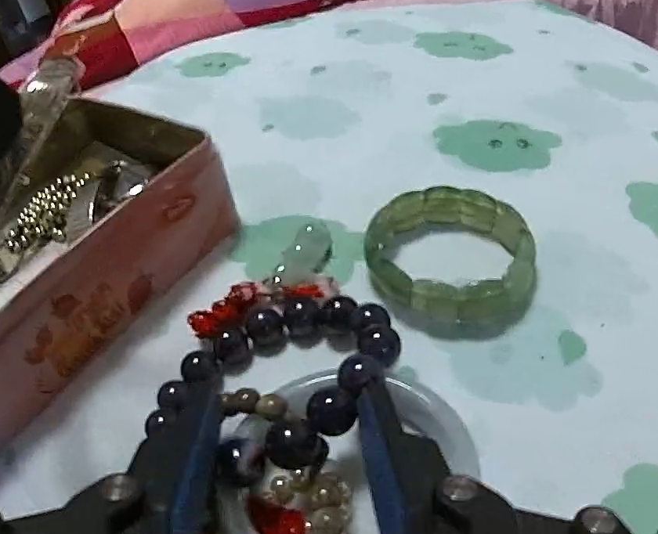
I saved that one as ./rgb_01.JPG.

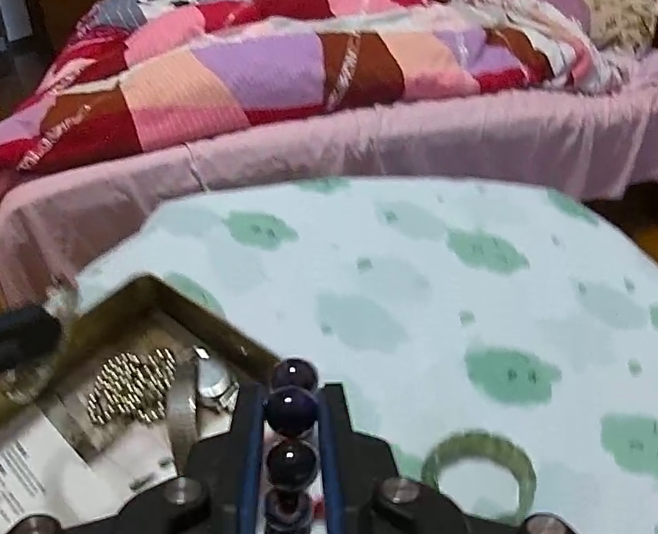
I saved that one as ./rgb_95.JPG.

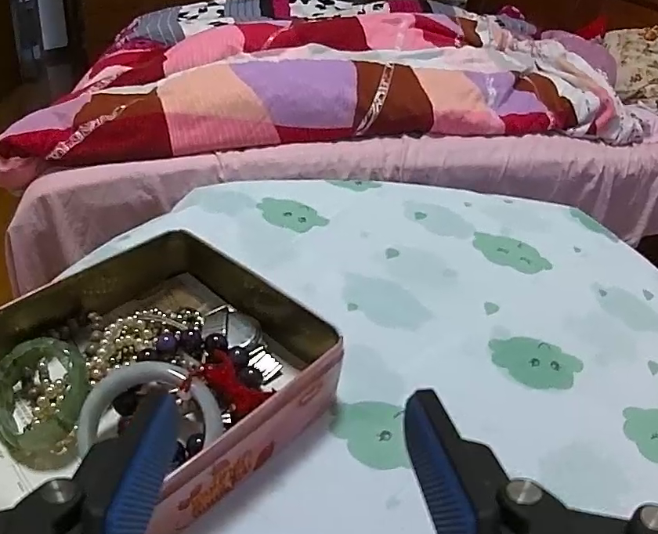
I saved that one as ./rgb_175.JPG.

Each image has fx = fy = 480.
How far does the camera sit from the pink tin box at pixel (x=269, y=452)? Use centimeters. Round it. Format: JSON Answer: {"result_cm": 22}
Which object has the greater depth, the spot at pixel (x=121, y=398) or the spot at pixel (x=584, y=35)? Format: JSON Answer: {"result": "spot at pixel (x=584, y=35)"}
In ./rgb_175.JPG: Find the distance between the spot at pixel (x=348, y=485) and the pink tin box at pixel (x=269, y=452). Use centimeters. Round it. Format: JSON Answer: {"result_cm": 4}
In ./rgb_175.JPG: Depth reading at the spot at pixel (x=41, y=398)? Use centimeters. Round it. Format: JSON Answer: {"result_cm": 22}
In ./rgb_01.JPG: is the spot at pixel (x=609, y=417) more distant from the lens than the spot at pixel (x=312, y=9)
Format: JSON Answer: {"result": false}
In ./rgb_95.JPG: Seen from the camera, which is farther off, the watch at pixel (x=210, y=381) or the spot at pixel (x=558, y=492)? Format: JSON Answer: {"result": "watch at pixel (x=210, y=381)"}
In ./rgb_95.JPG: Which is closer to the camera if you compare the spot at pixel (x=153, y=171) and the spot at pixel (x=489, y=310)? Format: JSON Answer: {"result": "spot at pixel (x=489, y=310)"}
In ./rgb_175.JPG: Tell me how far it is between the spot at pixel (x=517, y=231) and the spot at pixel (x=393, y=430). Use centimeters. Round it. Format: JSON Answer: {"result_cm": 24}
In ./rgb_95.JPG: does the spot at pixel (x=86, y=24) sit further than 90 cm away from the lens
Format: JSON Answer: {"result": true}
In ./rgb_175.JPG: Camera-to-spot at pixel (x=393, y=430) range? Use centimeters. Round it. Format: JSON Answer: {"result_cm": 25}
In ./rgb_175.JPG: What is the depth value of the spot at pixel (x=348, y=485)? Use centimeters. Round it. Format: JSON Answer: {"result_cm": 22}
